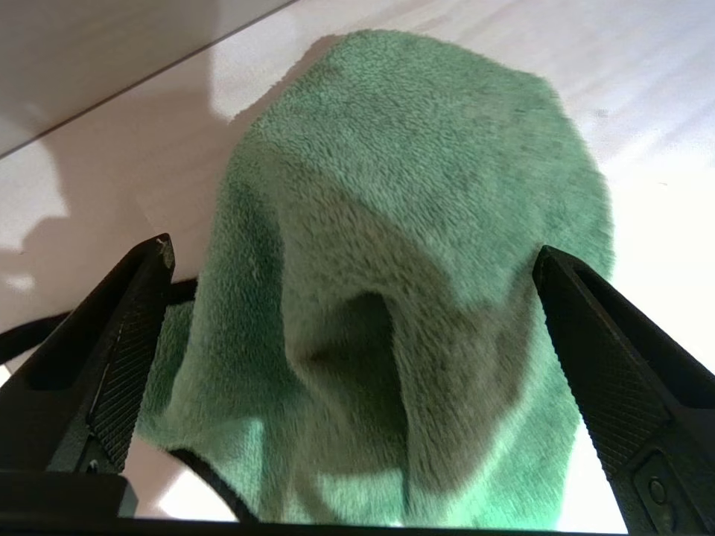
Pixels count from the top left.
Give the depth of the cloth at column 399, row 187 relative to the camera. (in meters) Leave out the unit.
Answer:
0.113
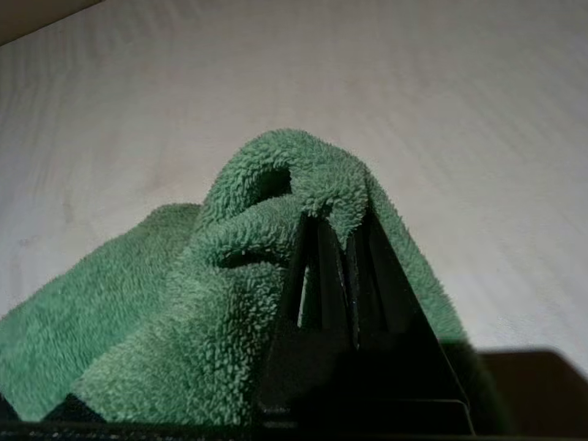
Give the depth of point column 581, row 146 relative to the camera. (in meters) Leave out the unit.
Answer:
0.166
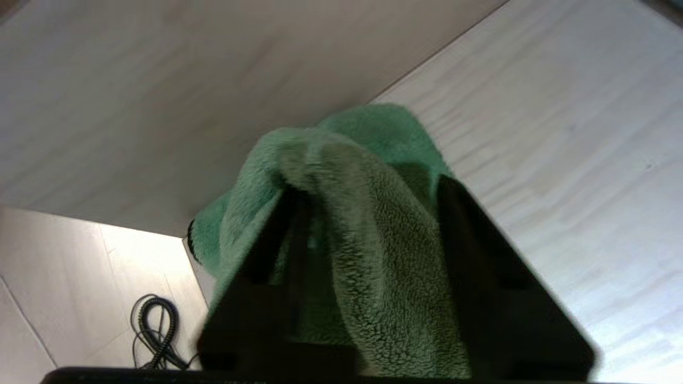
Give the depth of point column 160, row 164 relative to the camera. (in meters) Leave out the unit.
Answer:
0.176
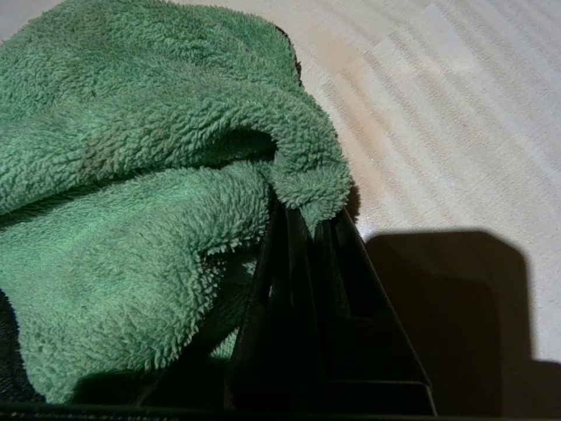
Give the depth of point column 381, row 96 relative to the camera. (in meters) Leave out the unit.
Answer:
0.139
